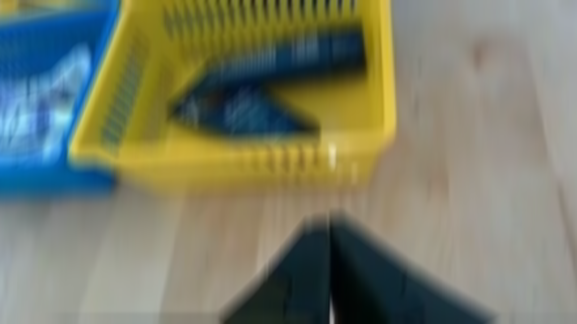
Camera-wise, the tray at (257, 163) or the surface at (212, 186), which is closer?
tray at (257, 163)
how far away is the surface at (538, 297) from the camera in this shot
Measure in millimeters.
173
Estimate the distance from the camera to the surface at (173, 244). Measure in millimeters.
227
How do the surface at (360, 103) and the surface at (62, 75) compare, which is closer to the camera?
surface at (360, 103)
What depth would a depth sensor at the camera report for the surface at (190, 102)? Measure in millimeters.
255
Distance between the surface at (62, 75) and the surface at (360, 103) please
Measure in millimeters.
194
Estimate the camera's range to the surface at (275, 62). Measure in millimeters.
243
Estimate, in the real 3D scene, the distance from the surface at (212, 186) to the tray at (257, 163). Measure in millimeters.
52
